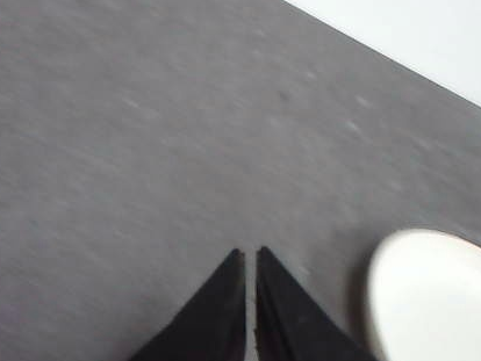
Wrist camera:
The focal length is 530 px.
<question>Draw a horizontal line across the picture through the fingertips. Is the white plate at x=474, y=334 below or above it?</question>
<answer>Below</answer>
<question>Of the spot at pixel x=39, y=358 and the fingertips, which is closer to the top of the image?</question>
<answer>The fingertips</answer>
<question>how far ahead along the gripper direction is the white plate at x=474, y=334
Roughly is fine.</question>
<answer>17 cm</answer>
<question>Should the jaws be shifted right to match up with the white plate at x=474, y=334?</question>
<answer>Yes</answer>
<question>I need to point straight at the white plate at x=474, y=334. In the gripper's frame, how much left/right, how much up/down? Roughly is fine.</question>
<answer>14 cm right and 16 cm down</answer>
